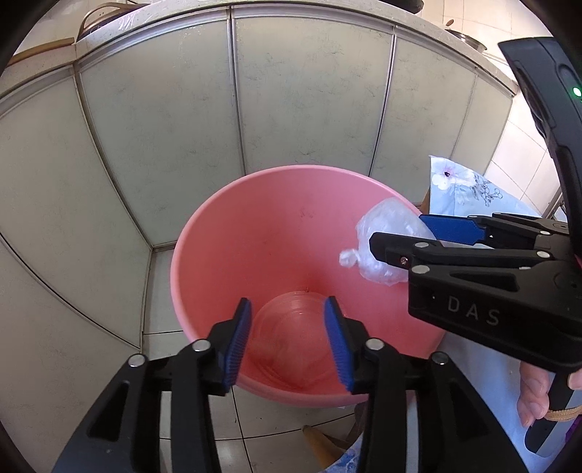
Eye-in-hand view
Given 20cm, is the point at (270, 71) nearer the camera than that?
Nope
Give the depth of the pink plastic bucket at (225, 254) relative to the camera. Answer in centimeters. Just the number.
22
Depth estimate for the point at (300, 246), please. Answer in centimeters. Just the number.
31
Check: the point at (333, 83) nearer than 20cm to camera?
Nope
the depth at the point at (199, 74), in centimeters? Just the number.
35
Depth reading at the point at (375, 190), in centimeters? Just the number.
22
